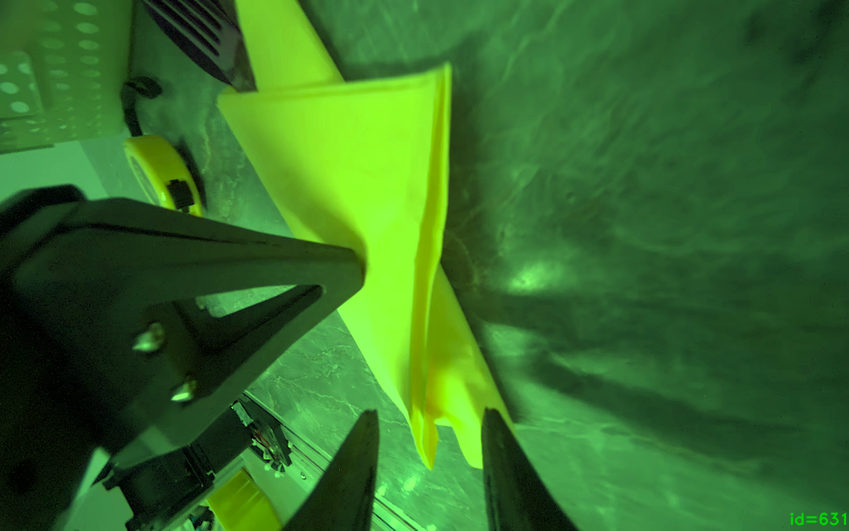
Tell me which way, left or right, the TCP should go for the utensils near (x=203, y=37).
left
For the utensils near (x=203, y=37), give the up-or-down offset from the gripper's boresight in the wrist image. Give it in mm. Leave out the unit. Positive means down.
-108
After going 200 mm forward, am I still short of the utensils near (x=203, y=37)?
no
